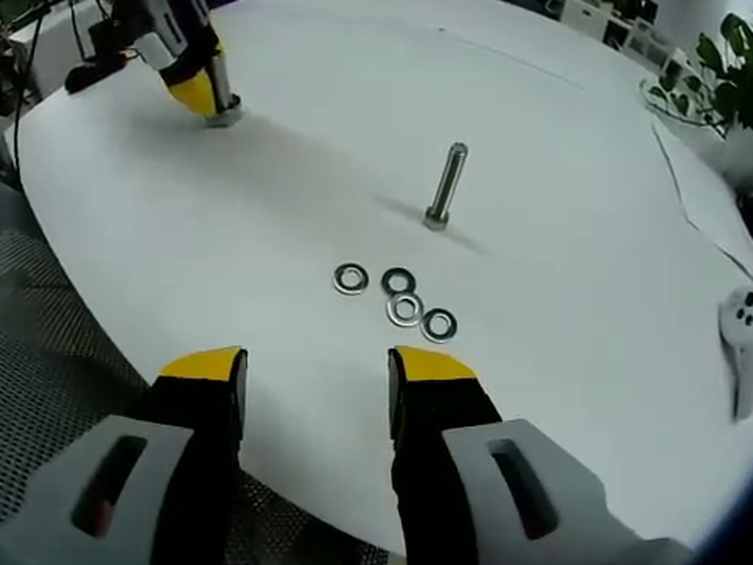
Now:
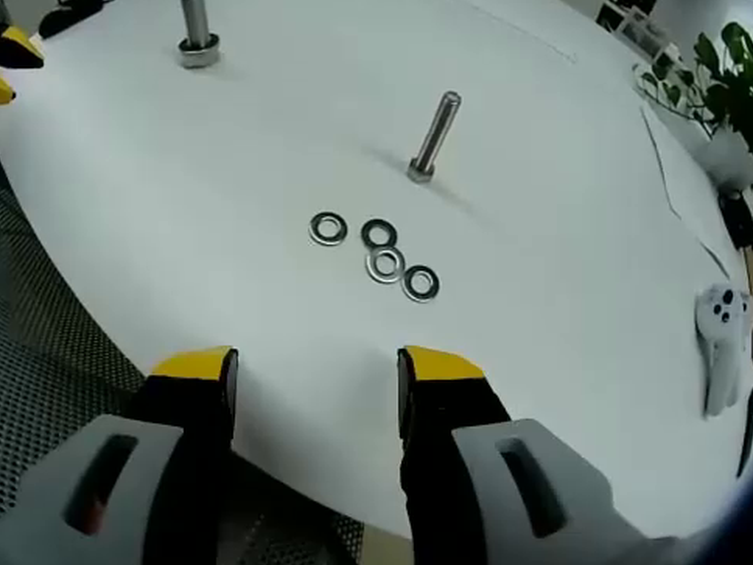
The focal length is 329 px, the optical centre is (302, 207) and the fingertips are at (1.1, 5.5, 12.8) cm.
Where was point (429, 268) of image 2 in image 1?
[447, 310]
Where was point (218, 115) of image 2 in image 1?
[241, 175]
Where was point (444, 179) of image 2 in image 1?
[457, 225]
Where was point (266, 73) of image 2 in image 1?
[286, 132]
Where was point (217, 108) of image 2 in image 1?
[239, 167]
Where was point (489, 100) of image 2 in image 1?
[499, 140]
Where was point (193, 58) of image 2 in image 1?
[216, 118]
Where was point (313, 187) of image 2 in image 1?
[332, 240]
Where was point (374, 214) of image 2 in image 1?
[393, 263]
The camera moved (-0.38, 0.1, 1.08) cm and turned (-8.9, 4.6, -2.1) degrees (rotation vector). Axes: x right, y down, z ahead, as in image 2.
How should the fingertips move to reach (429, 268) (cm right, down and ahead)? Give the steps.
Match in image 1: (447, 310)
Lens distortion: too large to triangulate
Depth by eye ≈ 16.2 cm
Right of the camera ≈ 6.7 cm
Down from the camera ≈ 3.2 cm
Offset = (right, down, depth) - fingertips = (6.7, 3.2, 16.2) - (1.1, 5.5, 12.8) = (5.6, -2.3, 3.4) cm
Would closing now pinch that exact spot? no
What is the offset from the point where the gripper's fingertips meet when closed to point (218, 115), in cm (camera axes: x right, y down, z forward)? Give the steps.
Match in image 1: (241, 175)
Lens distortion: small
With the camera's turn undone = (241, 175) rotated by (8.9, -4.6, 2.1) degrees = (213, 118)
Shift in x = 213 - 218 = -5 px, too small to triangulate
Depth by eye ≈ 22.1 cm
Right of the camera ≈ -5.9 cm
Down from the camera ≈ -6.4 cm
Offset = (right, down, depth) - fingertips = (-5.9, -6.4, 22.1) - (1.1, 5.5, 12.8) = (-7.0, -11.9, 9.3) cm
Would closing now pinch that exact spot? no
